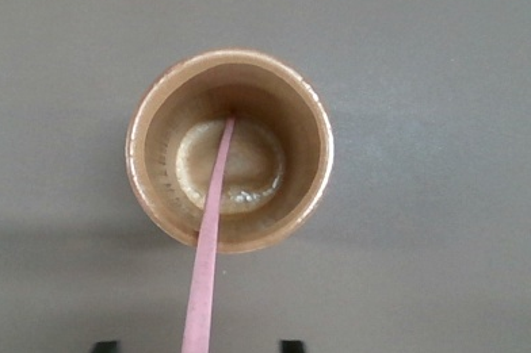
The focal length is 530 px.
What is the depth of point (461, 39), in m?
0.33
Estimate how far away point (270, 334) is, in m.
0.33
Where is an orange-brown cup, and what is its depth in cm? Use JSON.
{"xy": [279, 160], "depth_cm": 31.5}
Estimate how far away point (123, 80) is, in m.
0.33
